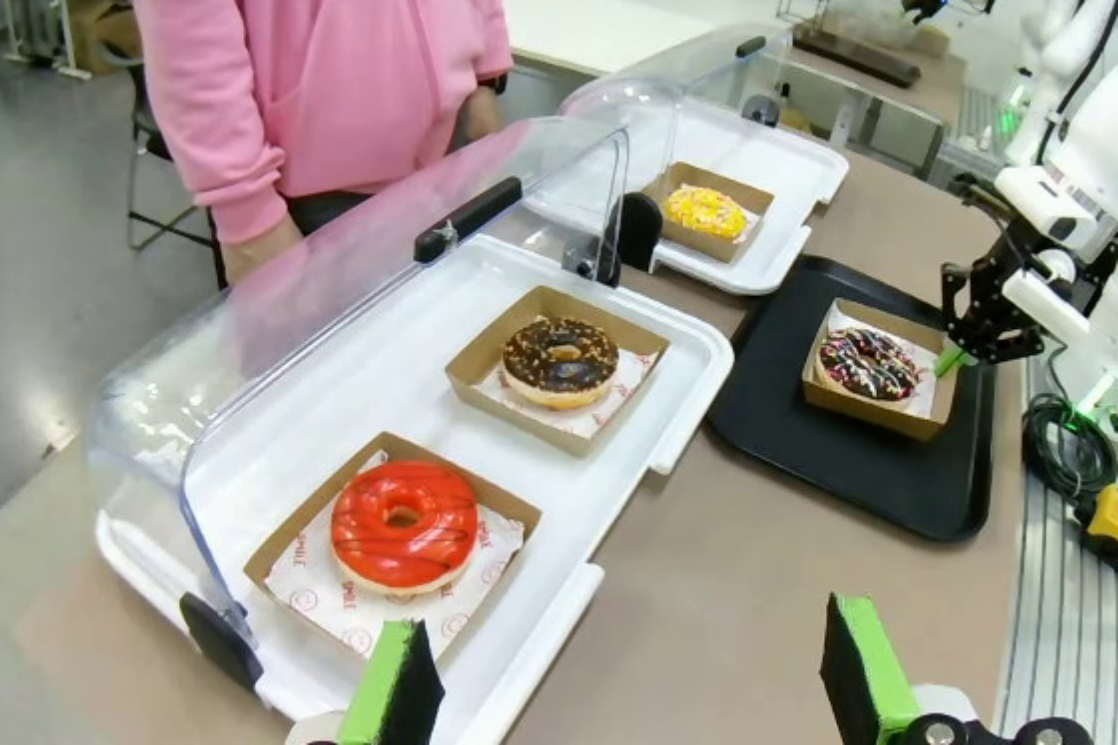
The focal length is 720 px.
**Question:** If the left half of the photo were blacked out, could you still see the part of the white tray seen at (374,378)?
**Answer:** No.

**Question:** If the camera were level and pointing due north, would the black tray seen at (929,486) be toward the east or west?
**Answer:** East.

